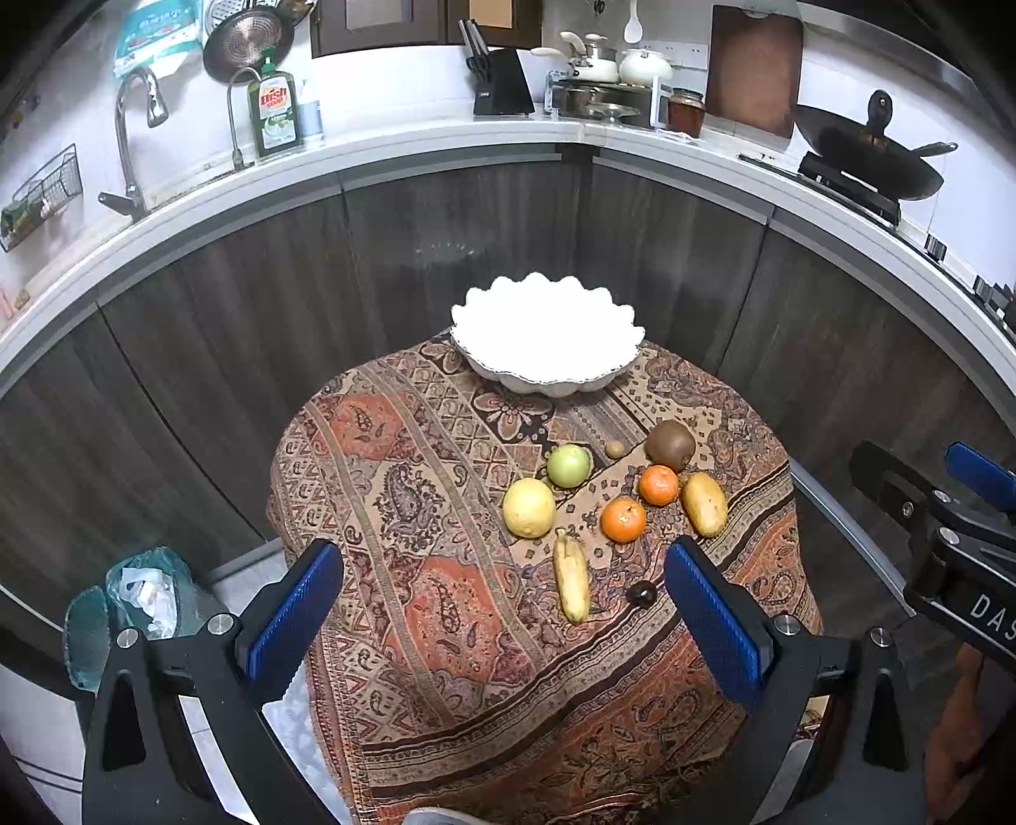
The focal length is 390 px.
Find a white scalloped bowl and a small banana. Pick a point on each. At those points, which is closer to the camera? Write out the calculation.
White scalloped bowl: at (534, 333), depth ≈ 61.8 cm
Small banana: at (569, 554), depth ≈ 36.1 cm
Comparison: 36.1 < 61.8
Closer: small banana
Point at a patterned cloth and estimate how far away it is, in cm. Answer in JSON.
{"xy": [456, 692], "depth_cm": 27.7}
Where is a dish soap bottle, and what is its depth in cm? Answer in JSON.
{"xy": [280, 130], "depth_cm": 58.3}
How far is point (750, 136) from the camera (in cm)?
66.1
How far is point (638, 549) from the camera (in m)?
0.39
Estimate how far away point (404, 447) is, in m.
0.47
